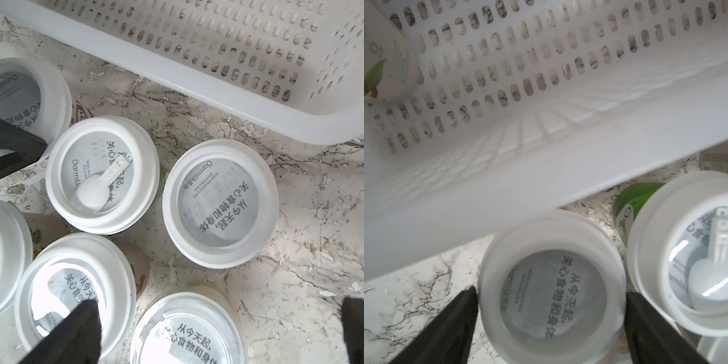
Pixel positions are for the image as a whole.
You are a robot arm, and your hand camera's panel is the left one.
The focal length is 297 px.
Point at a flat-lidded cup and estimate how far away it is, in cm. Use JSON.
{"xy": [187, 355], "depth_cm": 17.7}
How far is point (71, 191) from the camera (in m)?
0.18
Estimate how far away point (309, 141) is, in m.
0.14
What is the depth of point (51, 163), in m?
0.18
